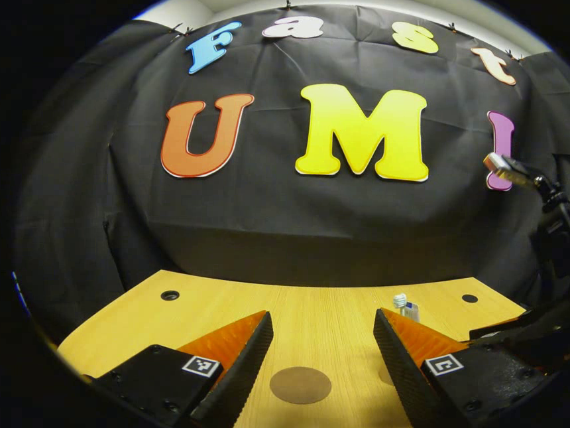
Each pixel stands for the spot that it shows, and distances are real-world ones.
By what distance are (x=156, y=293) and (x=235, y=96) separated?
62.3 cm

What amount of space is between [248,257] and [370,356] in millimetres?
365

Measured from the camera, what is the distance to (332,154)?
1.567ft

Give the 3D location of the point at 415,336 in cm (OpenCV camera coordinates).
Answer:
(7.0, 8.0, 8.3)

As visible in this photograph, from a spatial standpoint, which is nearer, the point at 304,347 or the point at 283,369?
the point at 283,369

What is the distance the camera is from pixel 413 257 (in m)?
0.452

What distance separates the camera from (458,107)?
37.9 centimetres

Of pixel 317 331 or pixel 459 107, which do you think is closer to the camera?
pixel 317 331

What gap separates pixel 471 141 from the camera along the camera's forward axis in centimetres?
37.8

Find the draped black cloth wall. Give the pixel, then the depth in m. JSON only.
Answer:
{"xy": [303, 221], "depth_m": 0.484}

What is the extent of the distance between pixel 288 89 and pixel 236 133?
197 mm

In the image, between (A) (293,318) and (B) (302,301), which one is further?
(B) (302,301)

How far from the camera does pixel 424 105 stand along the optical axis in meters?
0.407

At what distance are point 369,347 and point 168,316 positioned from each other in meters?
0.387

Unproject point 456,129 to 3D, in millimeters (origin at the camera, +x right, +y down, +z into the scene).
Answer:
(455, -285, 390)

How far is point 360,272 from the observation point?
0.477 m

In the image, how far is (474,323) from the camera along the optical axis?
0.238m

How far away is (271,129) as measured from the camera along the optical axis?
19.93 inches
